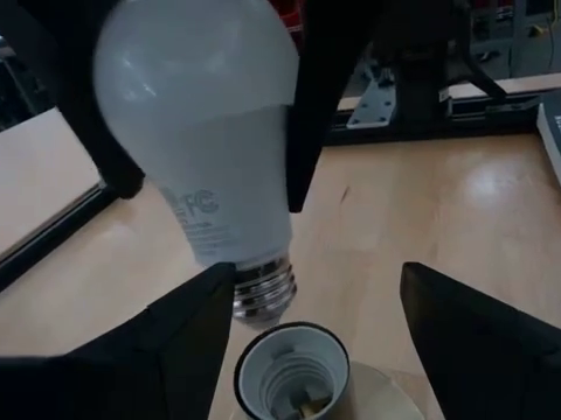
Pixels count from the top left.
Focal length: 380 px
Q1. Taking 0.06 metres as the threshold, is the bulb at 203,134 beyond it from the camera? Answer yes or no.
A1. yes

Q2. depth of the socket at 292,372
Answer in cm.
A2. ~13.5 centimetres

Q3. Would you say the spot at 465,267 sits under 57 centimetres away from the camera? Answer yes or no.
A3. yes

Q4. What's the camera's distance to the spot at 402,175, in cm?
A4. ~36.3 centimetres

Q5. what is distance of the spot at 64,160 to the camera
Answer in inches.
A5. ~27.9 inches

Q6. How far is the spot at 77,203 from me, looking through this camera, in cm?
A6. ~50.3 centimetres

